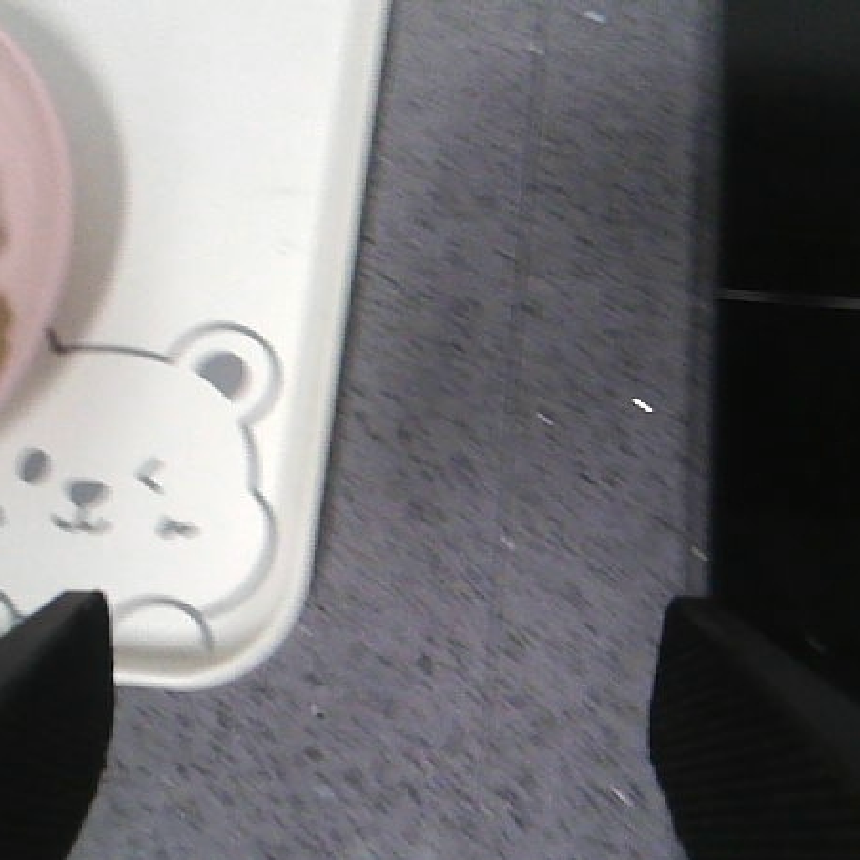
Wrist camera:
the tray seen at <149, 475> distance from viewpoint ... 287 mm
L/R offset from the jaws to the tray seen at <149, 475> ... Left: 72 mm
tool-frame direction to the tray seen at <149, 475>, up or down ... Down
